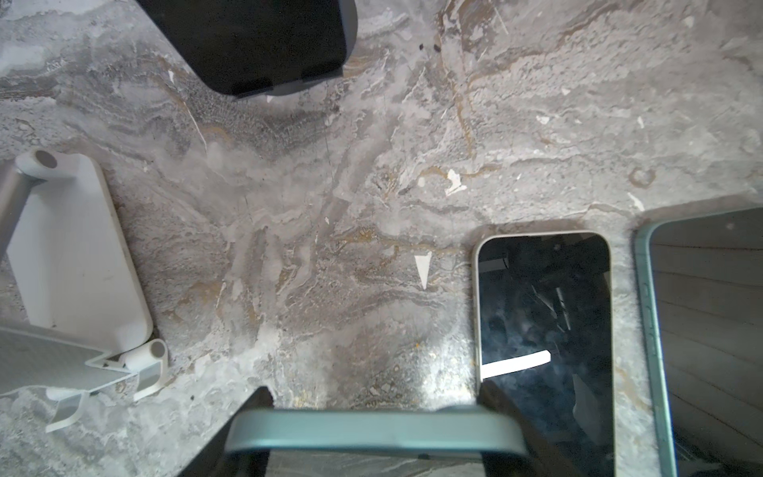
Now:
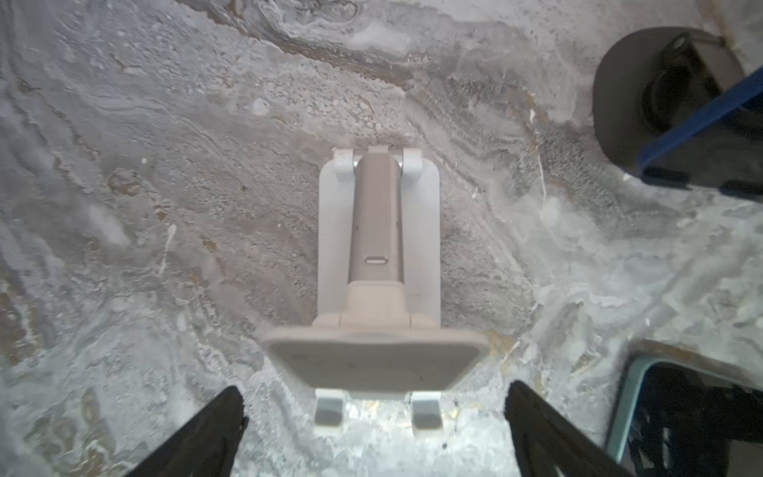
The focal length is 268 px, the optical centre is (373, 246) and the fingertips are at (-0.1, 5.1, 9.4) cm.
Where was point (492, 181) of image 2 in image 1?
[156, 149]
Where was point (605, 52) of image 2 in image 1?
out of view
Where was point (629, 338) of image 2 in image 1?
[316, 240]
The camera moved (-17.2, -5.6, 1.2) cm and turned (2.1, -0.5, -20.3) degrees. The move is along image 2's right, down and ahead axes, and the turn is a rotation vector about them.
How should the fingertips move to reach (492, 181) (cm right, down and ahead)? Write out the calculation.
Same point in image 1: (156, 149)
Lens distortion: small
With the camera's turn undone = (156, 149) rotated by (-2.1, 0.5, 20.3) degrees = (208, 94)
Shift in x = 208 - 492 = -284 px
Pixels from centre = 208 - 373 = -165 px
Depth = (focal length * move right - pixels from centre * move ahead) / shift = (268 * (-17.2) - (-165) * 1.2) / (-284) = (-4609.6 - (-198)) / (-284) = -4411.6 / (-284) = 15.5 cm
Right of the camera: about 6.9 cm
Down from the camera: about -3.5 cm
Offset = (right, down, depth) - fingertips = (6.9, -3.5, 15.5) - (-0.1, 5.1, 9.4) = (7.0, -8.6, 6.1) cm
Is that point where the fingertips would close? no
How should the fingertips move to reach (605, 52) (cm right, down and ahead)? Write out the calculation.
Same point in image 1: out of view, so can't triangulate
Depth: about 15.4 cm
Right of the camera: about 13.4 cm
Down from the camera: about -10.5 cm
Offset = (right, down, depth) - fingertips = (13.4, -10.5, 15.4) - (-0.1, 5.1, 9.4) = (13.5, -15.6, 6.0) cm
Is that point where the fingertips would close? no
